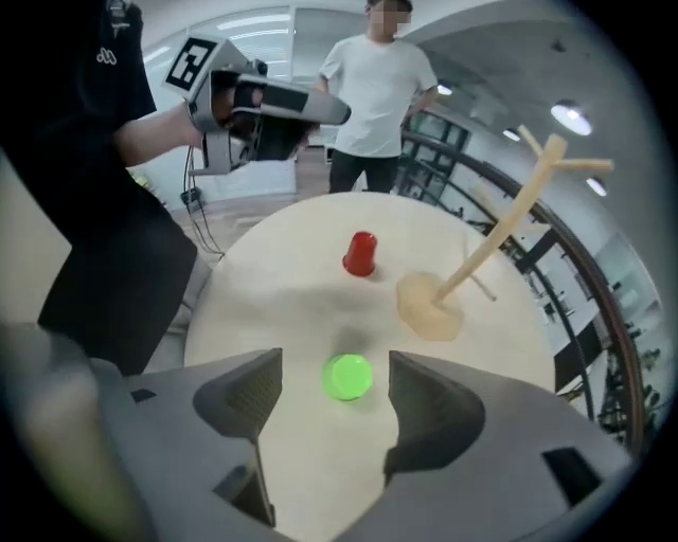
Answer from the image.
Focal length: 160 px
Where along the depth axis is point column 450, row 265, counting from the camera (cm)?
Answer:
38.3 cm
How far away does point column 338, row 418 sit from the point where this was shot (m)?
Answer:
0.178 m
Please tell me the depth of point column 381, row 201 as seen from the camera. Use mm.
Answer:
565 mm
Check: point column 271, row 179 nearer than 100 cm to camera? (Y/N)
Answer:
N
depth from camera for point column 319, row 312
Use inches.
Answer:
11.0 in
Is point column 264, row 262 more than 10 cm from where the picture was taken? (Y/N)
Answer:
Y
